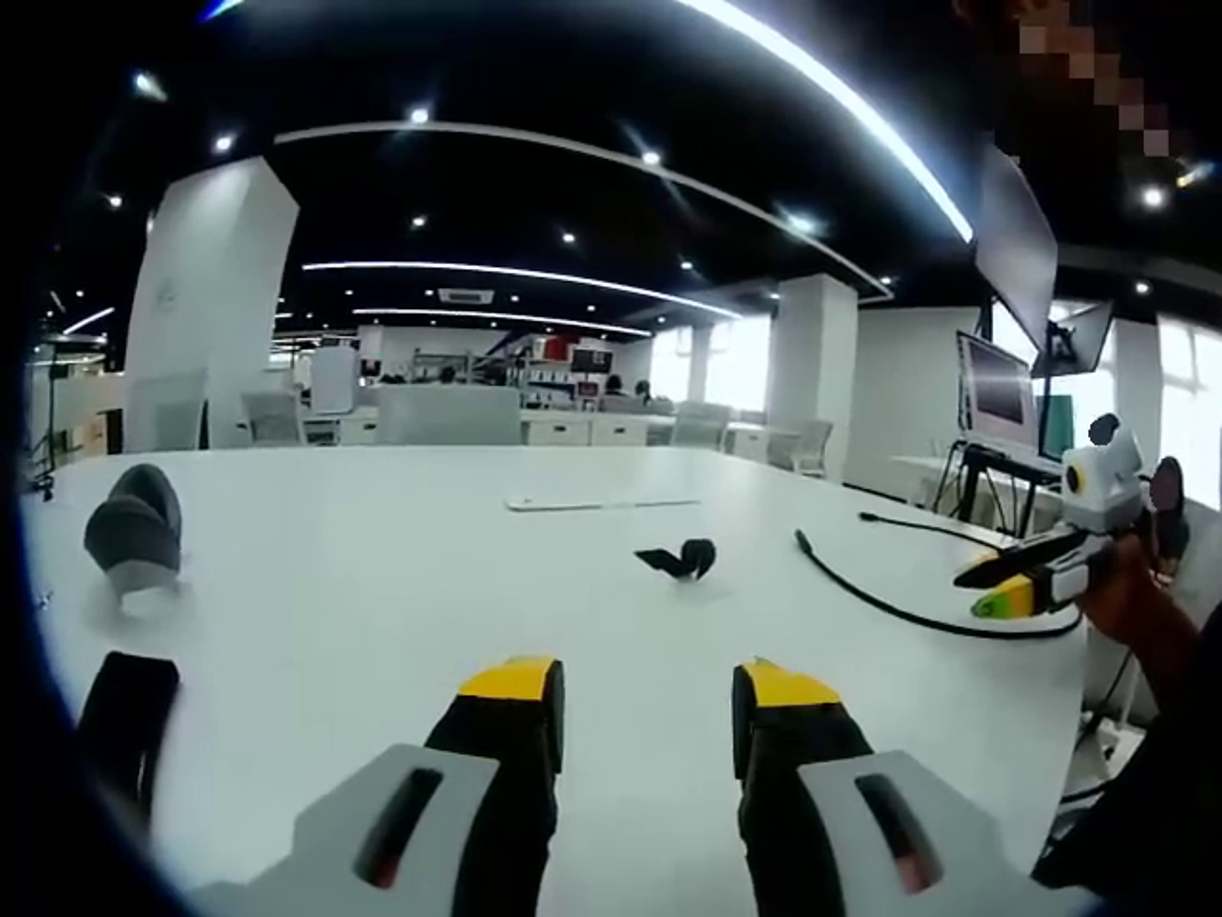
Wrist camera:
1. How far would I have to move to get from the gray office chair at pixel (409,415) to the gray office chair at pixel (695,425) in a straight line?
Estimated: 216.2 centimetres.
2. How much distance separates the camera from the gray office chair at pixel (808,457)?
Estimated at 354.2 centimetres.
